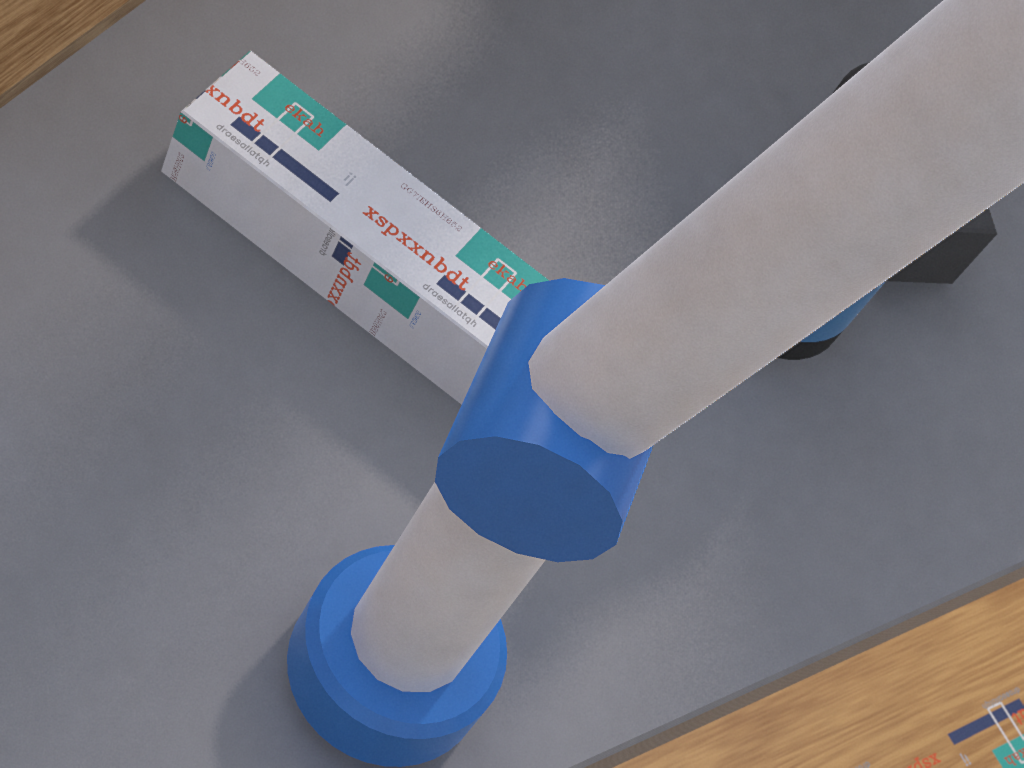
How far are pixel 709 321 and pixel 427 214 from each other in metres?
0.317

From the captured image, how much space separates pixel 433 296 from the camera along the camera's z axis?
0.824 meters

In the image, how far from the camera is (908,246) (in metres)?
0.501

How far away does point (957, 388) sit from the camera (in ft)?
3.094

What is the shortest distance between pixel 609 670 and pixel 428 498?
6.58 inches

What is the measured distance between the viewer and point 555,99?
95.2 cm

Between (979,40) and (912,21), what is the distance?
24.30 inches

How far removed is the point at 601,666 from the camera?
2.672 feet

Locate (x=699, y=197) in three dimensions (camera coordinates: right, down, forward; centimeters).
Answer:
(8.3, -8.2, 95.1)

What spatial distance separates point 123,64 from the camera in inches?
34.83

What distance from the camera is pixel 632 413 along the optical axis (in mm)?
580

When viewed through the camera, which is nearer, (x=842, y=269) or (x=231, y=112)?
(x=842, y=269)

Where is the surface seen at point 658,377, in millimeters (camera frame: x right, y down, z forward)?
(38, -2, 563)

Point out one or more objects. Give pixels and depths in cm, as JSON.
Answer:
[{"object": "box", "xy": [347, 220], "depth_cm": 82.9}]

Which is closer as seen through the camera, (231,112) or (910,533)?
(231,112)

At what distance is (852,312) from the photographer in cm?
89.7

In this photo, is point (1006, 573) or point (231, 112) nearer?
point (231, 112)

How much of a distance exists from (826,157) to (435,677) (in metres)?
0.301
